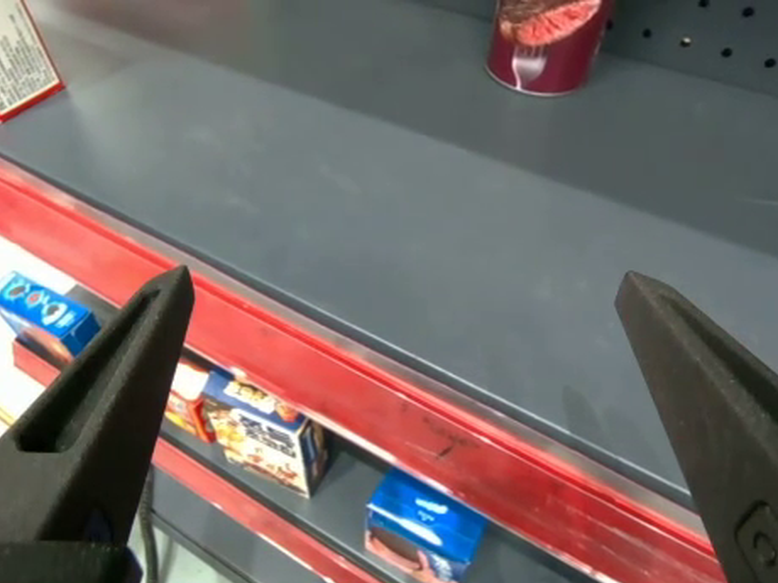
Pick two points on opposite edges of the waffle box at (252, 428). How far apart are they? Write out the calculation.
Actual size: about 14.5 cm
Edges: (205, 405), (326, 466)
Size in the image = sqrt((326 - 205)^2 + (466 - 405)^2) = 136 px
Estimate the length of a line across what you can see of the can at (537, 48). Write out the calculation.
Actual size: about 6.8 cm
Edges: (491, 48), (597, 48)
Size in the image = 597 - 491 = 106 px
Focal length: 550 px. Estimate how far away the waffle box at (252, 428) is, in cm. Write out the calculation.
Distance = focal length * actual size / size in the image = 550 * 14.5 / 136 = 58.6 cm
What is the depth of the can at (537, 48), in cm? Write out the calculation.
Distance = focal length * actual size / size in the image = 550 * 6.8 / 106 = 35.3 cm
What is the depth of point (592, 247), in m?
0.297
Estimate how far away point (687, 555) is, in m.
0.225
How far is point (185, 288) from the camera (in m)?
0.116
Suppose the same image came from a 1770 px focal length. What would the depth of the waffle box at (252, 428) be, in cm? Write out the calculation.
Distance = focal length * actual size / size in the image = 1770 * 14.5 / 136 = 188.7 cm
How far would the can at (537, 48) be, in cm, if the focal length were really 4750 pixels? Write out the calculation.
Distance = focal length * actual size / size in the image = 4750 * 6.8 / 106 = 304.7 cm
